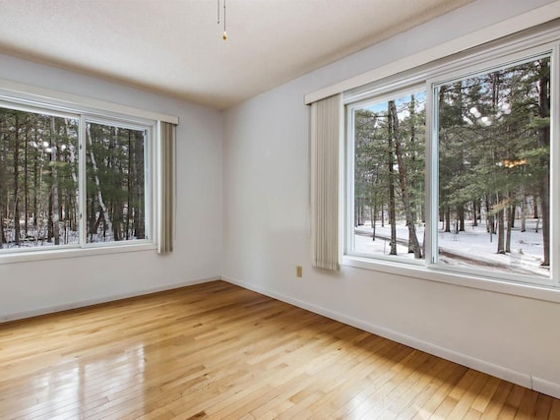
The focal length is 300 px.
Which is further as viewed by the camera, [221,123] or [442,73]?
[221,123]

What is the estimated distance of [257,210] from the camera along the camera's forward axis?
4.12 metres

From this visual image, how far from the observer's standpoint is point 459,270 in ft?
7.82

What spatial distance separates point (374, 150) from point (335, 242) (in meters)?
1.00

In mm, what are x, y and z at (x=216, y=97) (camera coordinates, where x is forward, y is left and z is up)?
(4148, 908, 1579)

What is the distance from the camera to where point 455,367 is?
2239mm

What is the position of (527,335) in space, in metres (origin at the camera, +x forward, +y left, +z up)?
(2.01, -1.63, -0.83)

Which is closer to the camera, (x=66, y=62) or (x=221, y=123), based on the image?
(x=66, y=62)

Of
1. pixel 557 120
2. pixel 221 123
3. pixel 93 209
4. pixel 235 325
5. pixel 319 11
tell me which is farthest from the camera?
pixel 221 123

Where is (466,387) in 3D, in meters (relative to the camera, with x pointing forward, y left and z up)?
(2.00, -1.23, -1.17)

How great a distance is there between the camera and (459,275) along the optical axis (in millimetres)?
2316

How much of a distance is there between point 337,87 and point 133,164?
2780 mm

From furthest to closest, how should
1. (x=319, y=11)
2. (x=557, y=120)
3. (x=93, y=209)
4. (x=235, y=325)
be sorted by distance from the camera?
1. (x=93, y=209)
2. (x=235, y=325)
3. (x=319, y=11)
4. (x=557, y=120)

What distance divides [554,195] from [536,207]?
0.13m

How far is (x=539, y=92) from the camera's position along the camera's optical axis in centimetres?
207

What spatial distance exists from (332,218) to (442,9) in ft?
6.39

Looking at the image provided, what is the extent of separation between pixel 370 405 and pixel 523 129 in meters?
2.12

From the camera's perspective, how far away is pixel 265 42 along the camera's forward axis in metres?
2.74

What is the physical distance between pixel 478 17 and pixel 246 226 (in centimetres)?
329

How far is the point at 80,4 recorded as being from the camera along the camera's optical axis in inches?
85.3

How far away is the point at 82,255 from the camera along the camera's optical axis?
3.41 metres

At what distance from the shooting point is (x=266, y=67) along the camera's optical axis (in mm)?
3231

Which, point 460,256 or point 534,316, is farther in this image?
point 460,256
